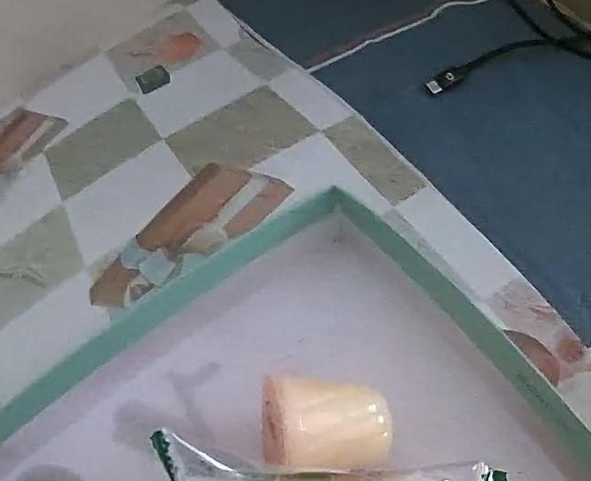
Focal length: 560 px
how much deeper in the frame is pixel [315, 146] than pixel [233, 297]
In centimetres, please.
Answer:
5 centimeters
how much deeper in the frame is pixel [393, 145] than pixel [9, 365]
In centimetres, please.
Answer:
4 centimeters
Can you measure pixel [91, 199] to pixel [393, 145], in centimetres?
Answer:
16 centimeters
How far is pixel [233, 297] from pixel [129, 174], in centimetres?
Answer:
11 centimeters
